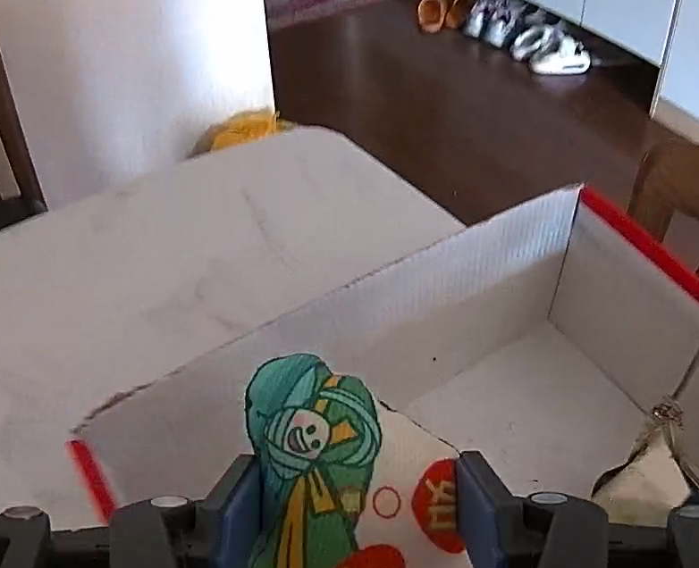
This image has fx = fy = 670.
Looking at this photo, is point (61, 348) or point (71, 158) farther from where the picture was taken? Answer in a sentence.
=> Point (71, 158) is further.
Guess how far point (437, 106) is from the lens. (Unit: cm) Answer in a sentence.
=> I'd say 204.3 centimeters.
Find the distance between point (483, 250) and the camera. (Unit: cm) Tell me briefly.
=> Estimated at 32.9 centimeters.
